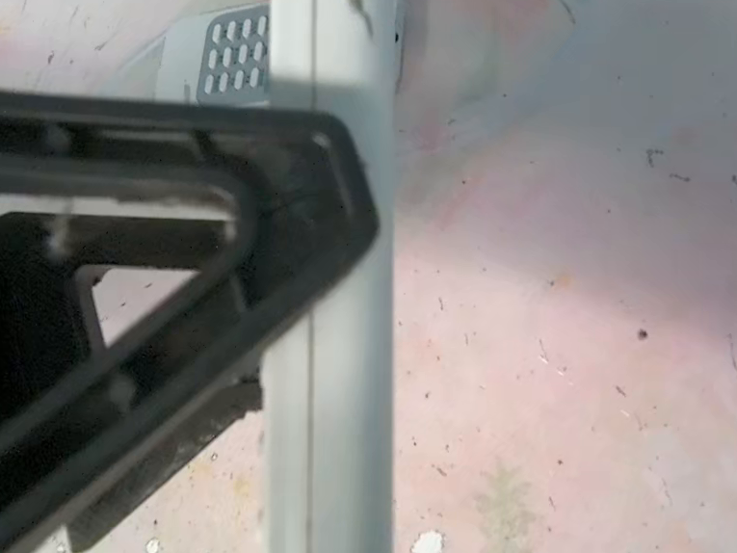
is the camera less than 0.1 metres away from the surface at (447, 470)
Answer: no
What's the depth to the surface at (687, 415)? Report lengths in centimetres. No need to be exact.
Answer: 23 centimetres
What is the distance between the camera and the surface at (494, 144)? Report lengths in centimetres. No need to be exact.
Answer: 28 centimetres
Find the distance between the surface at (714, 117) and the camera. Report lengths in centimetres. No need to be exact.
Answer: 25 centimetres
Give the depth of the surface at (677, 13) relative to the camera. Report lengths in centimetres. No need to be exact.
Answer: 26 centimetres
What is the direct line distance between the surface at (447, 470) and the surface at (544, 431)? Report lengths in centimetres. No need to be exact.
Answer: 4 centimetres
